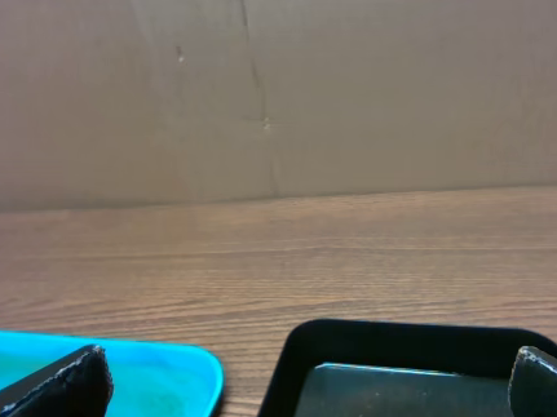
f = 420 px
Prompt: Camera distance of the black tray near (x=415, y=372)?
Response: 30.8 cm

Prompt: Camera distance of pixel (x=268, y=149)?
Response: 63.3 cm

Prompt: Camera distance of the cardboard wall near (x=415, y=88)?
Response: 54.5 cm

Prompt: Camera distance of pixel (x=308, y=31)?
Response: 54.4 cm

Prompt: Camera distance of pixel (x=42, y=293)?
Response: 51.5 cm

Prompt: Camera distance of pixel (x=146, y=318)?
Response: 43.3 cm

